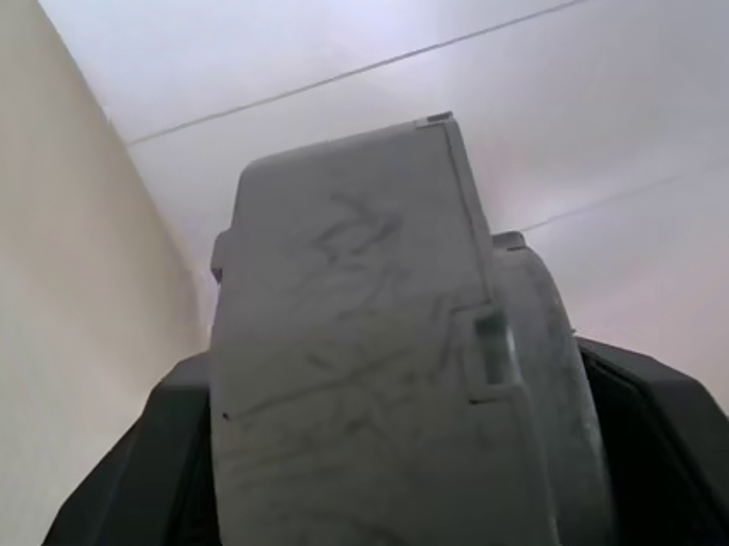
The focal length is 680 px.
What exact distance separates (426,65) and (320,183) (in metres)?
0.672

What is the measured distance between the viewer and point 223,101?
813mm

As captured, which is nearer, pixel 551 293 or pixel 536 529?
pixel 536 529

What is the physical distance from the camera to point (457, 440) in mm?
64

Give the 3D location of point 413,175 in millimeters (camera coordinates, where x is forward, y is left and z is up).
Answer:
(84, -6, 12)

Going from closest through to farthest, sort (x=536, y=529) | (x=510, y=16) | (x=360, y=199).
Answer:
(x=536, y=529) → (x=360, y=199) → (x=510, y=16)

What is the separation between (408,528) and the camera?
0.062m

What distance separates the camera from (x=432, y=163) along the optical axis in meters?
0.085

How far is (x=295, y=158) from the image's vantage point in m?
0.090

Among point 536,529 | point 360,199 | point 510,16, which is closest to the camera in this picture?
point 536,529

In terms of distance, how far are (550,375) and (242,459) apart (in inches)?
1.35

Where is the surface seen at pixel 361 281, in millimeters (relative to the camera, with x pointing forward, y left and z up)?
(75, 0, -1)

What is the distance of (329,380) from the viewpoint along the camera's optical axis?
2.67 inches

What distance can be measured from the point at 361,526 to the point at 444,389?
15 mm

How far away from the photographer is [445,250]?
7.6 cm

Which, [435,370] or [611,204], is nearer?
[435,370]

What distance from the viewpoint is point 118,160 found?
2.642ft

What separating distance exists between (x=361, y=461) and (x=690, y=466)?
32 mm

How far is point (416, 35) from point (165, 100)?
0.305 m

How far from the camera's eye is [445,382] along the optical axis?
6.6 cm

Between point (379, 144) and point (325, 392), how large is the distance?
0.120 feet

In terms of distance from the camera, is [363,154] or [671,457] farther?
[363,154]

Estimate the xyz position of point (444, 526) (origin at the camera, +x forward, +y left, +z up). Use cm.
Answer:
(6.1, -0.7, -2.3)
